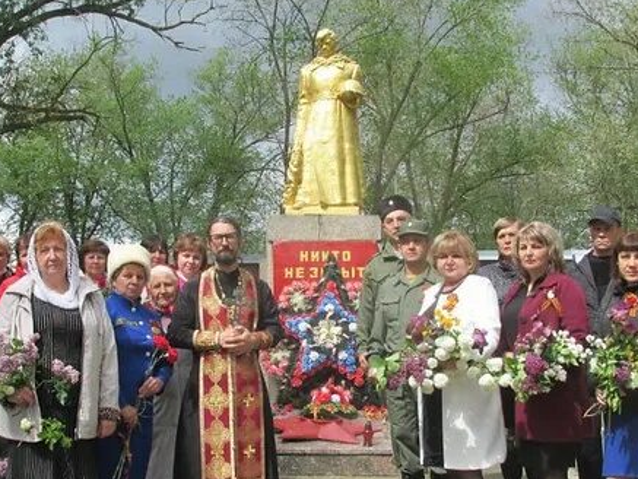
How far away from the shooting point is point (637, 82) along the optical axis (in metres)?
27.9

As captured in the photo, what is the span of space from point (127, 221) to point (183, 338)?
1259 inches

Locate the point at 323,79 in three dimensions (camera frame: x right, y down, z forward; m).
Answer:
(0.04, -1.70, 10.64)

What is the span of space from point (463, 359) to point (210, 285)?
1.34 metres

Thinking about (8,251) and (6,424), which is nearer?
(6,424)

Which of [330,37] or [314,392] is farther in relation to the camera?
[330,37]

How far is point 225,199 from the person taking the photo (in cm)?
3639

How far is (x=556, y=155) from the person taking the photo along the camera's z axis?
2951 centimetres

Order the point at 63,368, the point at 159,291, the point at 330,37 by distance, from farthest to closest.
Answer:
the point at 330,37 → the point at 159,291 → the point at 63,368

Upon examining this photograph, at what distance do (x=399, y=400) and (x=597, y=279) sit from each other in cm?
137

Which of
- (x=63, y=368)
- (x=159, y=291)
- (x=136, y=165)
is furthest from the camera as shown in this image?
(x=136, y=165)

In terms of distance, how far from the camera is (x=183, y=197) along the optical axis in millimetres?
36475

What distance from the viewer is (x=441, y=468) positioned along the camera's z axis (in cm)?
495

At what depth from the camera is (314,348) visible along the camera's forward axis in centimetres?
825

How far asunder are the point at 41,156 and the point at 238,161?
8677 mm

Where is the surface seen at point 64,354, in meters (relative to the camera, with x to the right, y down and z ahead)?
(-1.15, 0.52, 4.47)

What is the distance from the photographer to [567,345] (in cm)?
444

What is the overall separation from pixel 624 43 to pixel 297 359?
18583 millimetres

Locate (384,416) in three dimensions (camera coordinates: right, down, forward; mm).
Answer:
(535, 1447, 8071)

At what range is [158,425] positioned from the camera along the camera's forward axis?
5.35 metres

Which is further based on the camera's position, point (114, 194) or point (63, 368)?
point (114, 194)

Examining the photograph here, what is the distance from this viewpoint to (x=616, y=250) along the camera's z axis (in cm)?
495

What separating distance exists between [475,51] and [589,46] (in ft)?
11.6
